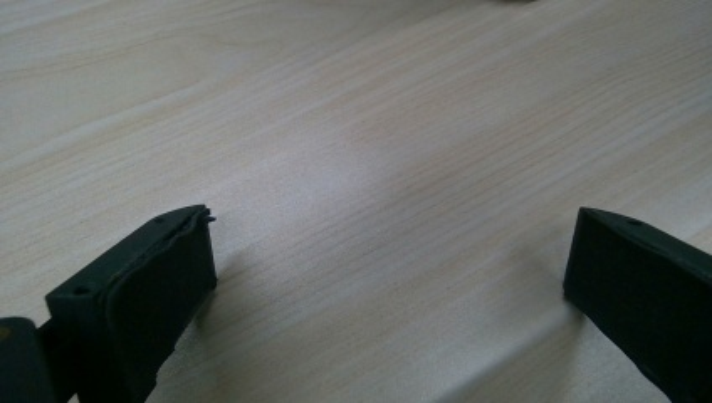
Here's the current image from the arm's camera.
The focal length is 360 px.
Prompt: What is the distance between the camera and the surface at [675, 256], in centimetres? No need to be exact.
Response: 6 centimetres

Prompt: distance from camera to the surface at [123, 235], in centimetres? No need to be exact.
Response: 10 centimetres

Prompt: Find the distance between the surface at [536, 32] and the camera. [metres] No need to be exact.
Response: 0.14 metres

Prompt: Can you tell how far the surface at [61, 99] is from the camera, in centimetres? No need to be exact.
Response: 12 centimetres

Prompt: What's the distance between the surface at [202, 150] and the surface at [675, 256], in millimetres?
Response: 120 millimetres

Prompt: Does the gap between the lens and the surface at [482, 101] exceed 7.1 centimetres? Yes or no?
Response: Yes

